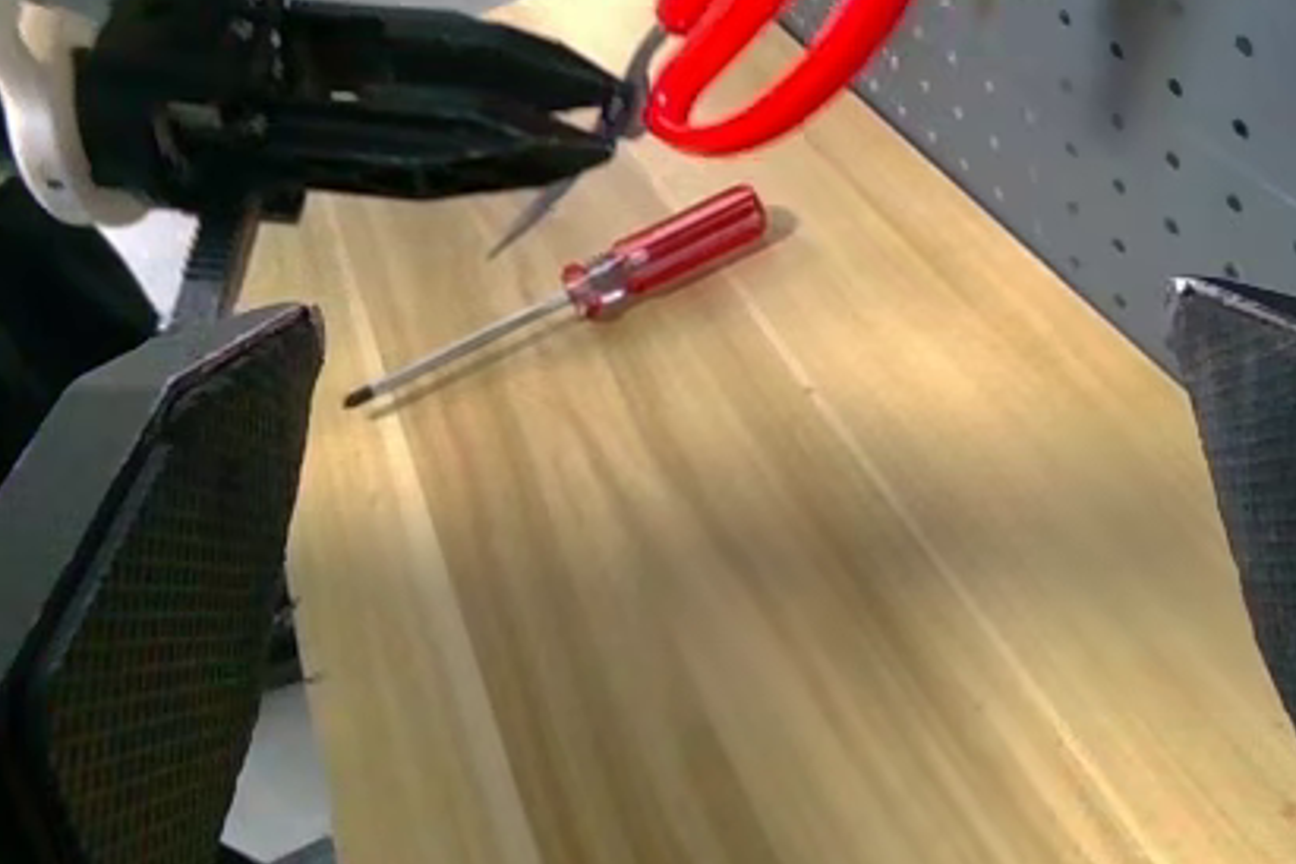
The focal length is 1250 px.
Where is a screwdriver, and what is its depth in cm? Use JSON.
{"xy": [663, 256], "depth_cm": 48.7}
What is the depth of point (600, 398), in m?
0.447
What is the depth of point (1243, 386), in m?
0.092
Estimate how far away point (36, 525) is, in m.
0.067
